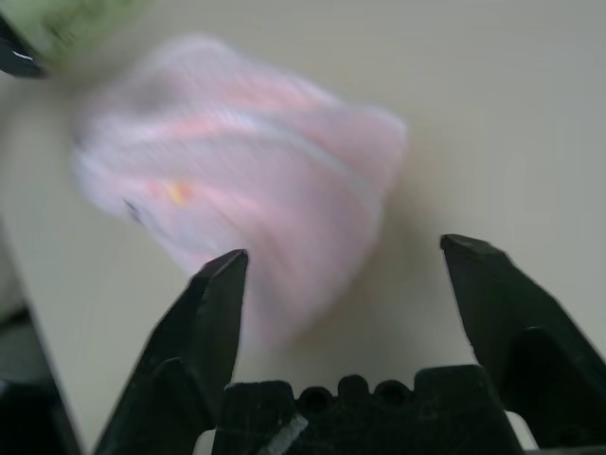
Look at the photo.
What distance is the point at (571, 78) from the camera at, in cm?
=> 21.9
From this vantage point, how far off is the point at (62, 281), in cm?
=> 24.4
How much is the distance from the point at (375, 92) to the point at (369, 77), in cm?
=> 1.5
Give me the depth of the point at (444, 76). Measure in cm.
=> 24.1
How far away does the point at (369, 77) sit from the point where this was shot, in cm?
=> 25.6
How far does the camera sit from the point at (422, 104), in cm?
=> 23.6
